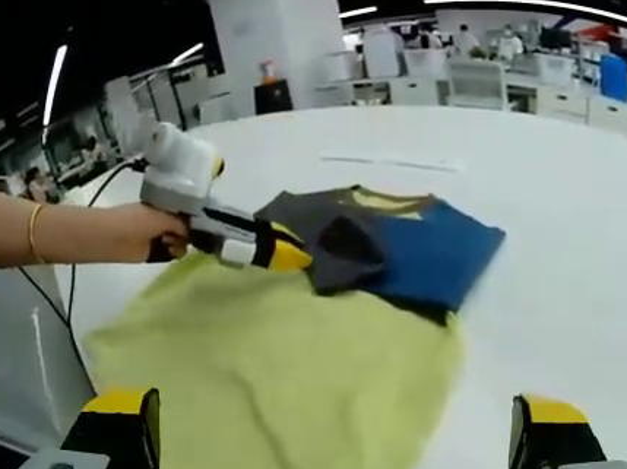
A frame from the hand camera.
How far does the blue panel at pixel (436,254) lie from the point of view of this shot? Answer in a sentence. The distance between the lens and the blue panel at pixel (436,254) is 11.5 inches.
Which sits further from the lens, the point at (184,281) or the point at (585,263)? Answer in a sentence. From the camera's viewpoint, the farther of the point at (585,263) and the point at (184,281) is the point at (184,281).
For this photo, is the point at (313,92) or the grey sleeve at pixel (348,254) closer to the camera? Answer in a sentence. Of the two, the point at (313,92) and the grey sleeve at pixel (348,254), the one nearest the camera is the grey sleeve at pixel (348,254).
